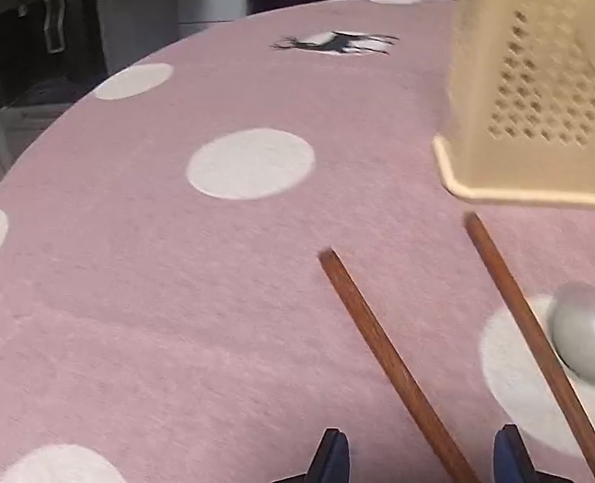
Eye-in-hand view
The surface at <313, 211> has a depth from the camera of twenty-two centimetres.
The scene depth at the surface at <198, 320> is eighteen centimetres.
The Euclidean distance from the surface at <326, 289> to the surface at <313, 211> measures five centimetres.
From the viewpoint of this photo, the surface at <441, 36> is forty-two centimetres away.
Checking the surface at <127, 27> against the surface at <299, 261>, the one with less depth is the surface at <299, 261>.
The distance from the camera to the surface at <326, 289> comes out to nineteen centimetres.
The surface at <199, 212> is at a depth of twenty-three centimetres.
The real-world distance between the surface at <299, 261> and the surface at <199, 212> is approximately six centimetres.
